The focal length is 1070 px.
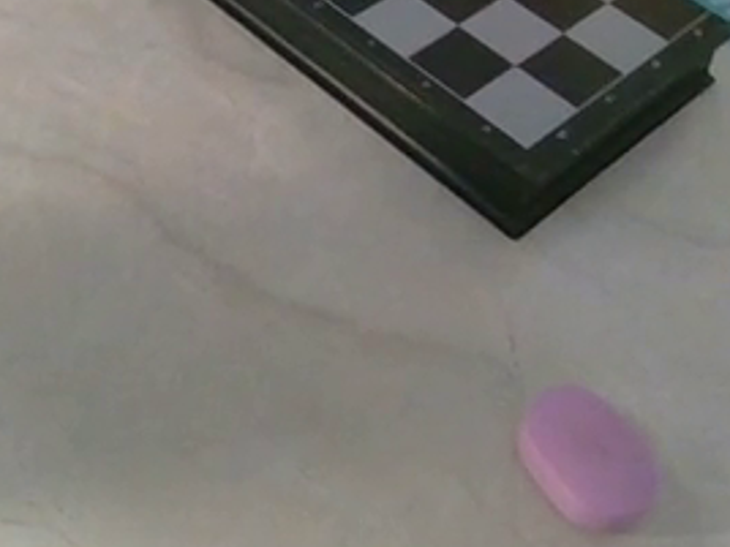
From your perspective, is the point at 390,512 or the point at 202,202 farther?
the point at 202,202

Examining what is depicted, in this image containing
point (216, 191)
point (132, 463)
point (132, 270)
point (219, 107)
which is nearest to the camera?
point (132, 463)

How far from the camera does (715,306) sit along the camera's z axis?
52.7 centimetres

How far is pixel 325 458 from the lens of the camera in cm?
45.5

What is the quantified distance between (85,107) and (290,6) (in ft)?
0.402

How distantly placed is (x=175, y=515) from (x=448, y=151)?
22.2cm

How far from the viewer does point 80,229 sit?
50.8 centimetres

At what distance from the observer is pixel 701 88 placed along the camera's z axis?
0.612 metres

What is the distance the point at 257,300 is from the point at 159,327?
47 mm

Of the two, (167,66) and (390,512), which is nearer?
(390,512)

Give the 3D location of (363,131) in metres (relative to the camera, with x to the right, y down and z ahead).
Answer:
(-0.001, -0.076, 0.568)

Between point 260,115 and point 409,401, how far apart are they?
0.597 ft

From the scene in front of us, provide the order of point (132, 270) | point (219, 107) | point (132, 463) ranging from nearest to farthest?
point (132, 463) → point (132, 270) → point (219, 107)

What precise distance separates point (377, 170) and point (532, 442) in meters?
0.170

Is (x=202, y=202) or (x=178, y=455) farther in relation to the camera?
(x=202, y=202)

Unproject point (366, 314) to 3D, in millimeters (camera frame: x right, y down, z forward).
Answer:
(0, 18, 500)

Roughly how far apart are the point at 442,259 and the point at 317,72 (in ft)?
0.435

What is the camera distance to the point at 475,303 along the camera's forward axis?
51.1 centimetres

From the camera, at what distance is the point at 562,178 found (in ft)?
1.734

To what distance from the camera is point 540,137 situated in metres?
0.522

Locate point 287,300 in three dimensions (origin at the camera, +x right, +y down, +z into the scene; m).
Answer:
(-0.037, 0.012, 0.499)

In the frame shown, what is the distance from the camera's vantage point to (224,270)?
0.505 m

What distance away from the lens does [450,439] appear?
468mm
